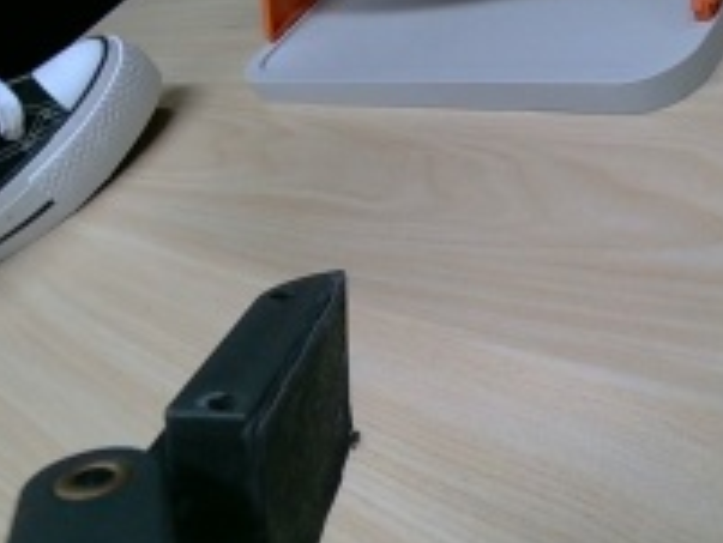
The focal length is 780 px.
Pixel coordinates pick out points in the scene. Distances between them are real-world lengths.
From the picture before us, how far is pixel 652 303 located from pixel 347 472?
0.087 metres

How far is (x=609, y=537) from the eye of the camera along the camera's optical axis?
15.0cm

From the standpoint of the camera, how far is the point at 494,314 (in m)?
0.210

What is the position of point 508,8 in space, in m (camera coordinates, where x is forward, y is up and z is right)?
(0.301, 0.103, 0.058)

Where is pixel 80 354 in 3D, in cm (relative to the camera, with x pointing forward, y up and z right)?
(31.3, -3.1, -10.4)

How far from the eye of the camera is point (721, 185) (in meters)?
0.196

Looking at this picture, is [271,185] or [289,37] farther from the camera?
[289,37]

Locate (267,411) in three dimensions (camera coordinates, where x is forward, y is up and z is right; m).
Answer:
(0.075, -0.013, -0.008)

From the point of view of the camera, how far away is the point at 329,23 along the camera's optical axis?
0.386 m

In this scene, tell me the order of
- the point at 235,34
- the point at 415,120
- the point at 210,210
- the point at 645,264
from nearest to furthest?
the point at 645,264, the point at 415,120, the point at 210,210, the point at 235,34

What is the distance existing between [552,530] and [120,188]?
1.000 feet

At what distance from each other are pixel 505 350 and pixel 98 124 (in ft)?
0.915

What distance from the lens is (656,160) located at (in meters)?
0.215

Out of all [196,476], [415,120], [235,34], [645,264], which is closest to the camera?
[196,476]

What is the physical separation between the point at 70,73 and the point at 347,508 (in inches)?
12.69

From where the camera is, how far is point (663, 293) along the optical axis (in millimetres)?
183

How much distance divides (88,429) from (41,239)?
0.162 m

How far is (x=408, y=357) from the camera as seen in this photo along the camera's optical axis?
217 mm

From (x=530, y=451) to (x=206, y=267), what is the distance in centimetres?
17.0

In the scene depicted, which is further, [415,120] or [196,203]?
[196,203]

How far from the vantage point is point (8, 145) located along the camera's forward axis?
40.9cm

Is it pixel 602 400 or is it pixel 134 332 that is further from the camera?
pixel 134 332

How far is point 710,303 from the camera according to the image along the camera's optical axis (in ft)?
0.569
